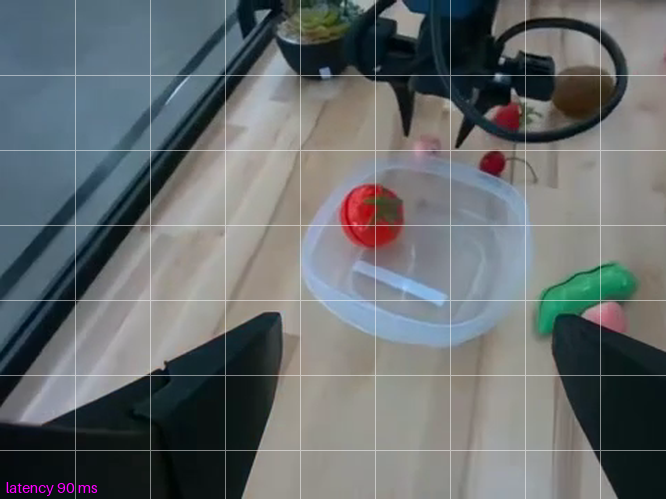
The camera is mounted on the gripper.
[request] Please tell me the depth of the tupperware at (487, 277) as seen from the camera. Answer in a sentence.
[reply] Relative to the camera, the tupperware at (487, 277) sits at a depth of 38.3 centimeters.
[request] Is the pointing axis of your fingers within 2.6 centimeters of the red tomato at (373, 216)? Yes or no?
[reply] No.
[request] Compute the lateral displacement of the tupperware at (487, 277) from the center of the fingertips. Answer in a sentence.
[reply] To be in line with the tupperware at (487, 277), the fingertips should slide 8.2 centimeters right.
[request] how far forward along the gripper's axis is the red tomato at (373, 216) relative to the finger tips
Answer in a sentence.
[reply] The remaining forward travel before the fingers are even with the red tomato at (373, 216) is 26.4 centimeters.
